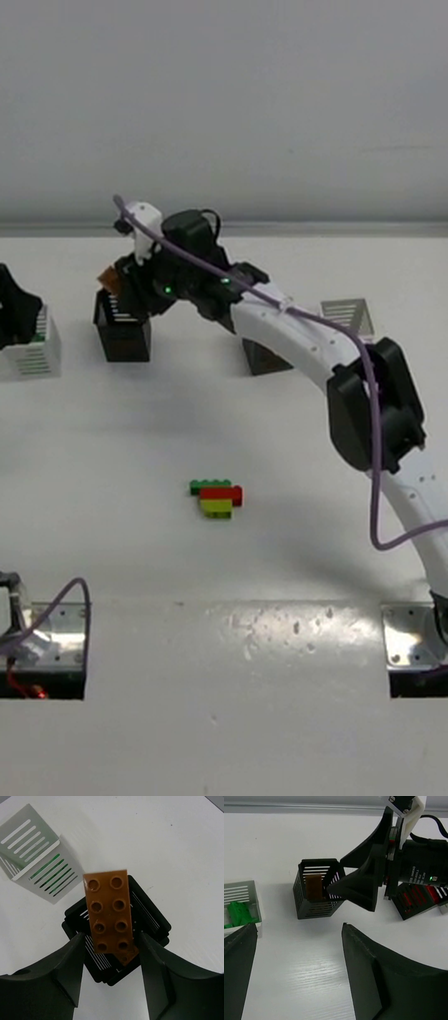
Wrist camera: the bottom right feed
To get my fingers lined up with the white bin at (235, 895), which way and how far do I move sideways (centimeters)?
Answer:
12.4 cm to the left
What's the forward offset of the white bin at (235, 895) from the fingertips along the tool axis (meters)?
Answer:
0.180 m
